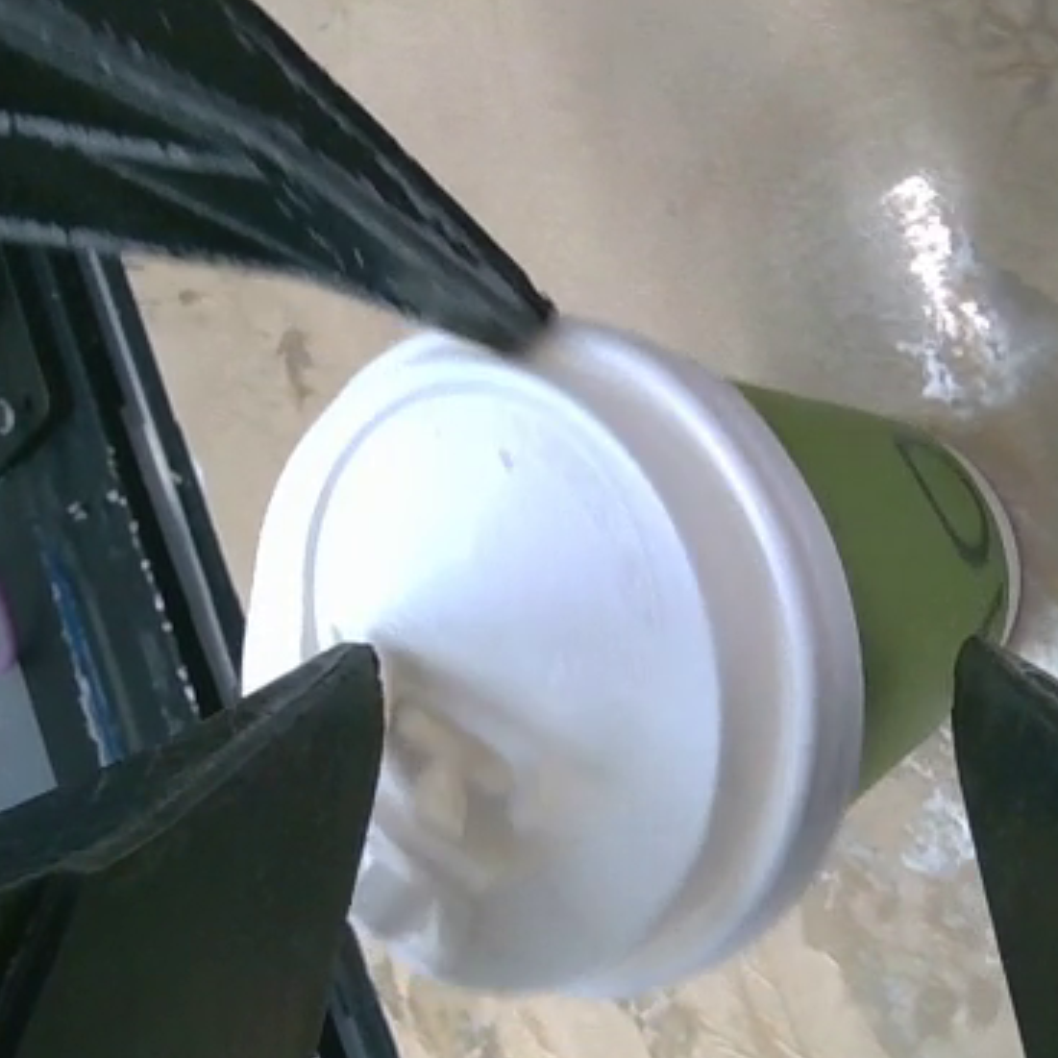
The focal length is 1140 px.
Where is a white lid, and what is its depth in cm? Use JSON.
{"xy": [578, 554], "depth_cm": 12.8}
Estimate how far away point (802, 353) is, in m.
0.243
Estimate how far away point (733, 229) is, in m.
0.250
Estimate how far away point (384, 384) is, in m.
0.143
